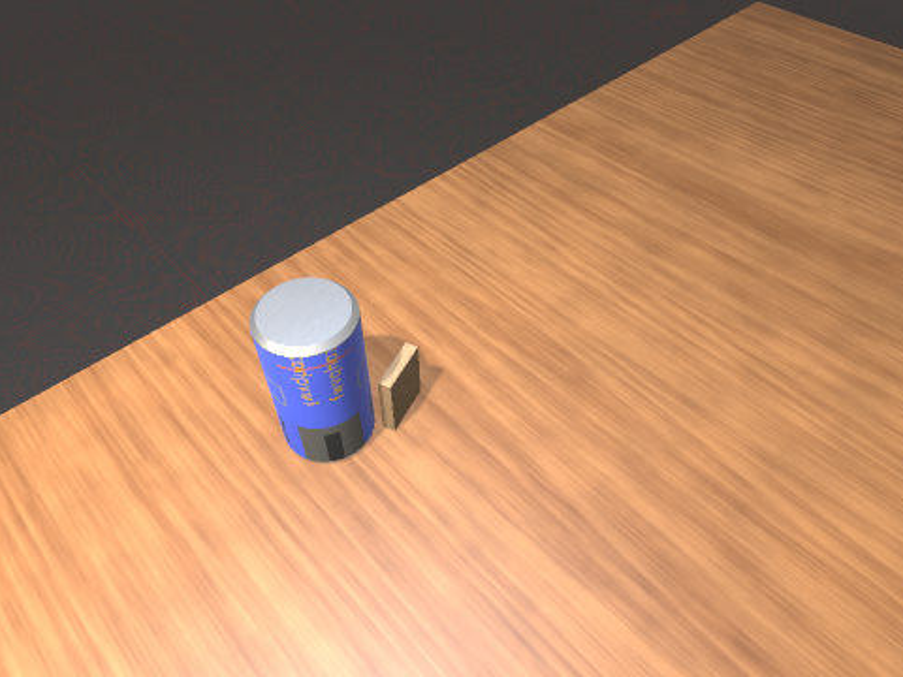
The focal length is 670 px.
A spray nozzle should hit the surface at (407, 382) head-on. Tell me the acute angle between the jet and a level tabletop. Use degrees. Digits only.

1

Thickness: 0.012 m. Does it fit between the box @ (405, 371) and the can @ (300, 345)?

no

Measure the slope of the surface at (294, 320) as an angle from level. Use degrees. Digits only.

0

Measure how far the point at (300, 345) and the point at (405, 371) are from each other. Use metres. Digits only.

0.102

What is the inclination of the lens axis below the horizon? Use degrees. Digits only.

48

